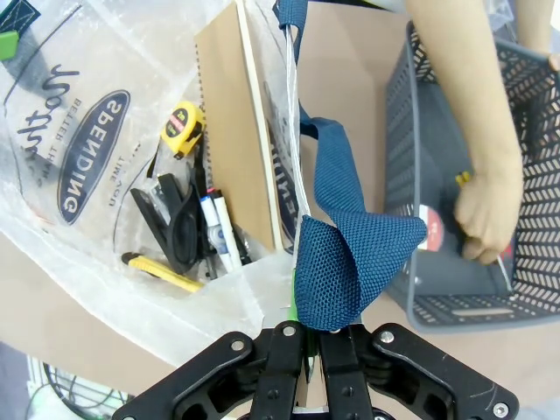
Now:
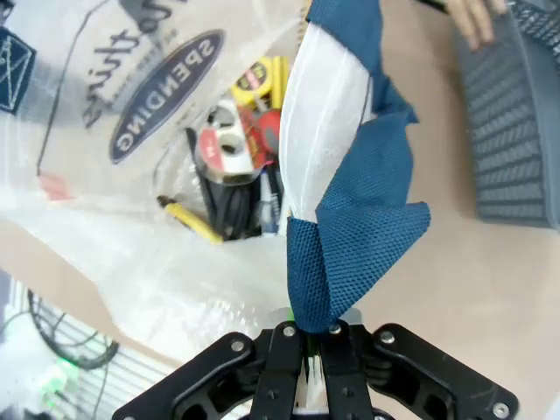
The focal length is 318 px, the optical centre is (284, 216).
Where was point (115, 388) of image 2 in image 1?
out of view
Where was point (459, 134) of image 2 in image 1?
[383, 113]
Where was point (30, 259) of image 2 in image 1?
[25, 330]
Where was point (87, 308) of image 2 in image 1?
[81, 364]
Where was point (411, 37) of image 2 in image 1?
[314, 33]
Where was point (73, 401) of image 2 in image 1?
out of view
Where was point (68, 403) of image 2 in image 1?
out of view
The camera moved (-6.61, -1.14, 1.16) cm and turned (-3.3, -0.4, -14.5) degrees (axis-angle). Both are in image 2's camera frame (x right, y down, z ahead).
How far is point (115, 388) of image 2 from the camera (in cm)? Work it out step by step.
In image 1: out of view, so can't triangulate
Estimated depth ≈ 73.7 cm
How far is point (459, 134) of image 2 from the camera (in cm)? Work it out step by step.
In image 1: (383, 113)
Lens distortion: too large to triangulate
Estimated depth ≈ 36.3 cm
